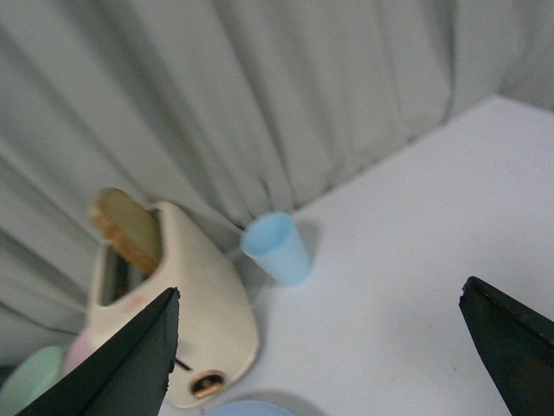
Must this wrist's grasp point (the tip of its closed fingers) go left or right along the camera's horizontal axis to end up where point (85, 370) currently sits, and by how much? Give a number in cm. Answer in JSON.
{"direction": "left", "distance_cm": 4.8}

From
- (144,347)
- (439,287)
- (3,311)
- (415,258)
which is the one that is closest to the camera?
(144,347)

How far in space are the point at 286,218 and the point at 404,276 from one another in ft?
0.55

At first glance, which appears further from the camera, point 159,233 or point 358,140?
point 358,140

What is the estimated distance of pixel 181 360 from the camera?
1.145 feet

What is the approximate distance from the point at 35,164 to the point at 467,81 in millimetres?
613

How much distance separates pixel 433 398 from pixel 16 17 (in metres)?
0.53

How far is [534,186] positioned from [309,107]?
30.4 centimetres

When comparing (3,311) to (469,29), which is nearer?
(469,29)

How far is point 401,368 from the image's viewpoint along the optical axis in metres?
0.34

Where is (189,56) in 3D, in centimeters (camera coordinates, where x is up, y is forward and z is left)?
(17.4, 38.3, 9.9)

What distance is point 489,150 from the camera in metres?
0.50

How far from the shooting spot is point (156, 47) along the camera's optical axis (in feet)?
1.22

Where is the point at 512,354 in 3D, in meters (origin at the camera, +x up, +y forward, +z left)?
(-0.033, 0.079, -0.054)

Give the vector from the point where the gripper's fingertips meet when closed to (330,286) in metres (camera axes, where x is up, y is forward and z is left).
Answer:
(-0.076, 0.356, -0.062)

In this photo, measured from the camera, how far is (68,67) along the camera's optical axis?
35.7 cm

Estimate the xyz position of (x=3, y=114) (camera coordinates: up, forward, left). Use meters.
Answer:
(0.107, 0.377, 0.303)

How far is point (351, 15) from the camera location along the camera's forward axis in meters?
0.42

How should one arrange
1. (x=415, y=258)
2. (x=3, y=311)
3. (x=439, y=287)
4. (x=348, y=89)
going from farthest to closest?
(x=3, y=311), (x=348, y=89), (x=415, y=258), (x=439, y=287)

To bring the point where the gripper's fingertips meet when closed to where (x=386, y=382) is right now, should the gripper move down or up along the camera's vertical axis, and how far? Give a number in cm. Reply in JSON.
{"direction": "down", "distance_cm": 14.7}

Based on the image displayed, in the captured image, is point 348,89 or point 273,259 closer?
point 273,259

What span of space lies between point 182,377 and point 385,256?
283 mm

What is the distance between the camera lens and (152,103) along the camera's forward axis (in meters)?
0.42

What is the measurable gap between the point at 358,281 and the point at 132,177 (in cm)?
32.5

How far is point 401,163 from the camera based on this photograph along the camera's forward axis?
56.9 centimetres

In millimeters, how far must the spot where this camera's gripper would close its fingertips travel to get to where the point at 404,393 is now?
295

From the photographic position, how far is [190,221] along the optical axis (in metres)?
0.48
